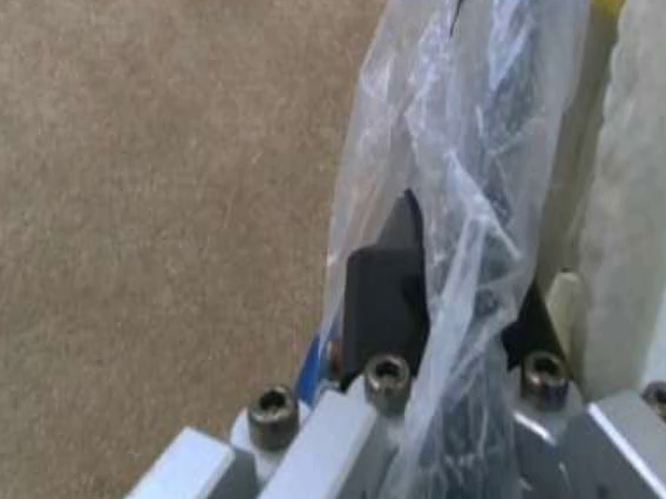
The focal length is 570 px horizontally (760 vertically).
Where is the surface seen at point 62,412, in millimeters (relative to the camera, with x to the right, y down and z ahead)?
(-168, 76, 371)

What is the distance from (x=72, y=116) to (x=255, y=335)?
0.191 metres

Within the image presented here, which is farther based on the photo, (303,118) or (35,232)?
(303,118)

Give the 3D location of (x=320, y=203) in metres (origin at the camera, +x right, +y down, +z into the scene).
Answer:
(-0.009, -0.028, 0.464)

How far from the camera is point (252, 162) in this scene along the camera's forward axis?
1.527ft

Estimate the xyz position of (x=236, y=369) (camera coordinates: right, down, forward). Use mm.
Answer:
(-65, 62, 401)

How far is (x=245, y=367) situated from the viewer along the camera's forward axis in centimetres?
40.4

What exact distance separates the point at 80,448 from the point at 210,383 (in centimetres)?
8.2

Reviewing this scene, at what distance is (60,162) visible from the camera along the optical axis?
432mm

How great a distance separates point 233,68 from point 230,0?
59 millimetres

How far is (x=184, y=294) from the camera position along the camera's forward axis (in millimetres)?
414

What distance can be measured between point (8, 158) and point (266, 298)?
198 millimetres

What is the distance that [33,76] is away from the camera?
45.4 centimetres

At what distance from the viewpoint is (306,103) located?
0.498 metres

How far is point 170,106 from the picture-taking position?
469mm

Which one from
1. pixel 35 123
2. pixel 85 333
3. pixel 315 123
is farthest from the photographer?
pixel 315 123

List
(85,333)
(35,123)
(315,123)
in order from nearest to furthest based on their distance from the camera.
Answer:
(85,333), (35,123), (315,123)

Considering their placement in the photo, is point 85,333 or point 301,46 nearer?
point 85,333

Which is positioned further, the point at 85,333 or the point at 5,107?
the point at 5,107

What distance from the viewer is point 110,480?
361mm

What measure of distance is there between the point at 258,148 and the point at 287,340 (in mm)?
127

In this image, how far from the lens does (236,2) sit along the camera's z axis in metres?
0.522

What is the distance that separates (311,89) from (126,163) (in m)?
0.160
